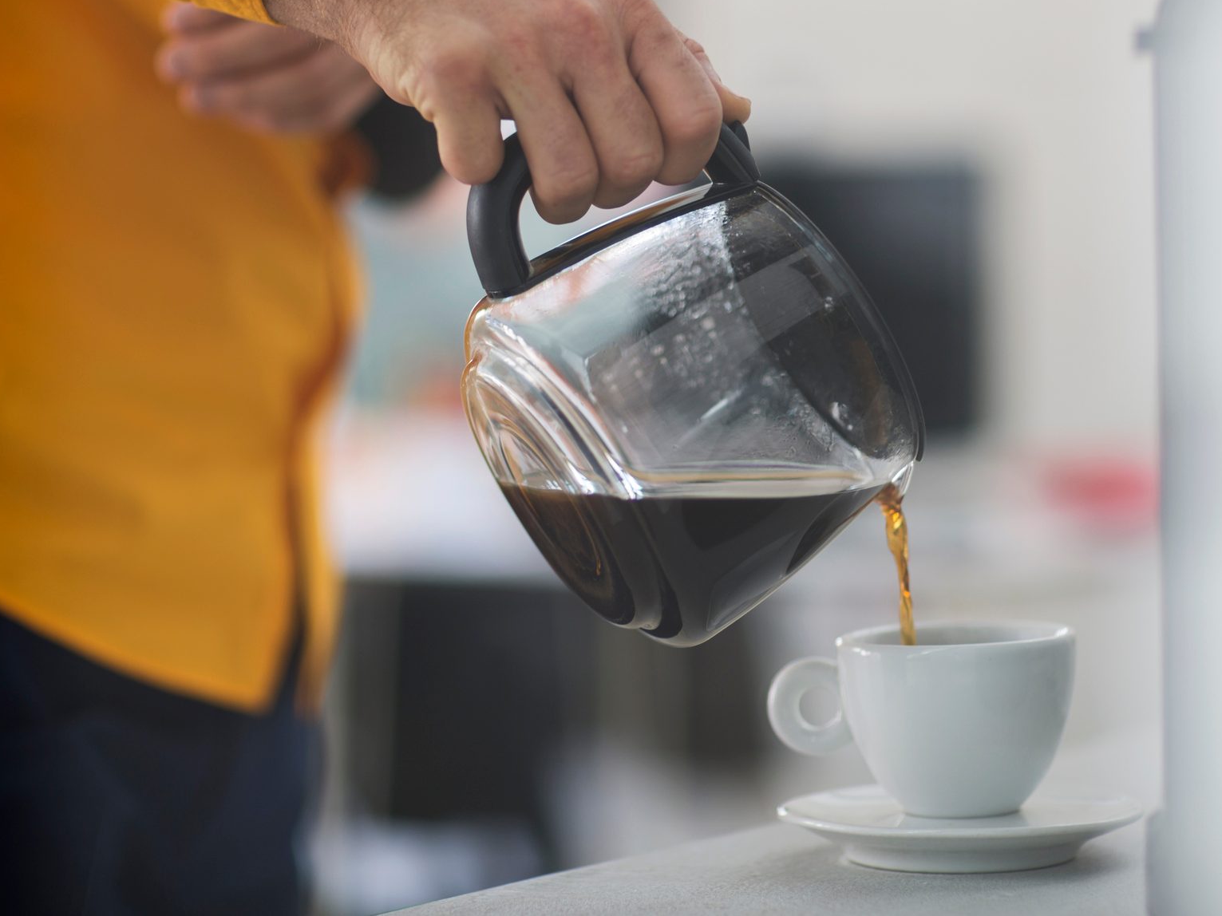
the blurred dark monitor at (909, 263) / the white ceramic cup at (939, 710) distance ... 191.7 cm
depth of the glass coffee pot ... 79.1 cm
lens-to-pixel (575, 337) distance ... 79.3 cm
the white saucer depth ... 83.2 cm
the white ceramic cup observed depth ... 86.8 cm
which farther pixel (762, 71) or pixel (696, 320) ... Pixel (762, 71)
